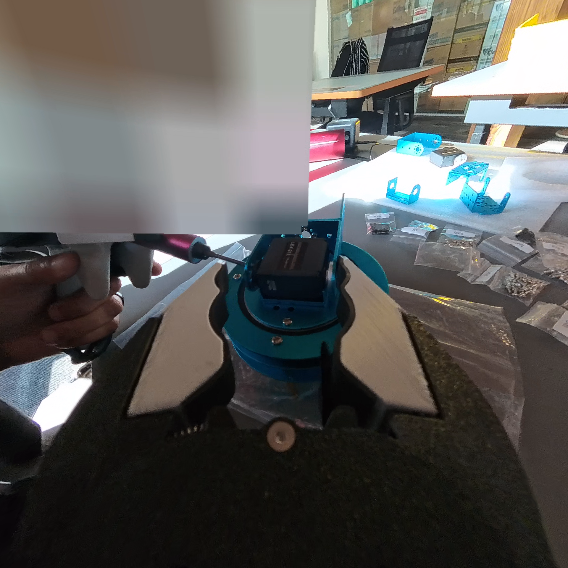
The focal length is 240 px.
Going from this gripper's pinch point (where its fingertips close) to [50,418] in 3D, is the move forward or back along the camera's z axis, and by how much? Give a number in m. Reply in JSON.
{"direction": "forward", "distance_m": 0.213}

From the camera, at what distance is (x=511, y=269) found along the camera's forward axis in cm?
24.1

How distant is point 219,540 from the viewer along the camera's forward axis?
39 millimetres

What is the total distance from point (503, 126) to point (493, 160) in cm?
223.3

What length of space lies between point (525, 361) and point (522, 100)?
1294 millimetres

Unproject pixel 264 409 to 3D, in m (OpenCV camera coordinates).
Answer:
(-0.015, 0.097, 0.184)

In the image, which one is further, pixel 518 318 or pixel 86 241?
pixel 518 318

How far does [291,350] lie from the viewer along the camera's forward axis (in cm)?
13.0

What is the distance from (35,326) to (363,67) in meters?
3.93

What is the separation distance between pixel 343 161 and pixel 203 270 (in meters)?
0.43

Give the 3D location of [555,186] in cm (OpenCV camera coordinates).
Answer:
(34.5, -12.4, 30.3)

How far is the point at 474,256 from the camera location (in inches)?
10.23

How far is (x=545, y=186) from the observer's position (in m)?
0.31

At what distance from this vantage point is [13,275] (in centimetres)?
17.4

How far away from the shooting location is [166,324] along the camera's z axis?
0.283ft

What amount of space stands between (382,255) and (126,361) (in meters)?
0.28

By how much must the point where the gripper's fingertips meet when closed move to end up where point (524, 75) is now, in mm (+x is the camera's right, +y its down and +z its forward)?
(901, -766, 741)

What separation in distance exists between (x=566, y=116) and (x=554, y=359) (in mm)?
1147

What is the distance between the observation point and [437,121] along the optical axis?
3.23 m

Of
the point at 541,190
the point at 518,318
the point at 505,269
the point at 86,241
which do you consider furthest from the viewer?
the point at 541,190

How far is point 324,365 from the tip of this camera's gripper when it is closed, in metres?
0.07

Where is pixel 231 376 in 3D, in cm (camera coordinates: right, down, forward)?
(-1.7, 2.9, 7.6)

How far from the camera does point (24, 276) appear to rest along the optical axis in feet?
0.57

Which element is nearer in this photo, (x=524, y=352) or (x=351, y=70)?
(x=524, y=352)

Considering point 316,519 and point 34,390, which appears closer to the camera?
point 316,519

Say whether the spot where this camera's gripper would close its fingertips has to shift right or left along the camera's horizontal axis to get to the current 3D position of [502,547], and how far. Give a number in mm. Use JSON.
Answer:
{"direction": "right", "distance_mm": 36}

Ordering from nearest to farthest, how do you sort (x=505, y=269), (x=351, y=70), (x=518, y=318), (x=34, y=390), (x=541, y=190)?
(x=518, y=318), (x=505, y=269), (x=541, y=190), (x=34, y=390), (x=351, y=70)
